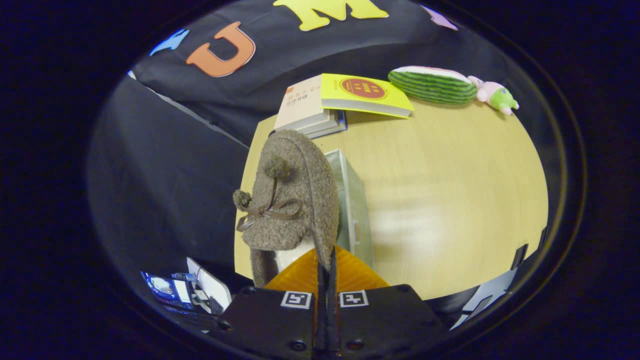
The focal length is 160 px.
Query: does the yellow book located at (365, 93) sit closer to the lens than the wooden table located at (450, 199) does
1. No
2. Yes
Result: 1. No
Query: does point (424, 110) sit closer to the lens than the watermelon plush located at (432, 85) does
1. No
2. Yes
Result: 1. No
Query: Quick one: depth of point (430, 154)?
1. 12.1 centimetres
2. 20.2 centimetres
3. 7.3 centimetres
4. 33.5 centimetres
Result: 4. 33.5 centimetres
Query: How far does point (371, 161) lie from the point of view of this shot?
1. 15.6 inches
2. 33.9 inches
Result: 1. 15.6 inches
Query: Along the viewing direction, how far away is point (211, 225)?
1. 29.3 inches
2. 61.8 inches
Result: 1. 29.3 inches
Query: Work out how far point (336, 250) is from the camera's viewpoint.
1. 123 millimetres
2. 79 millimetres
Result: 1. 123 millimetres
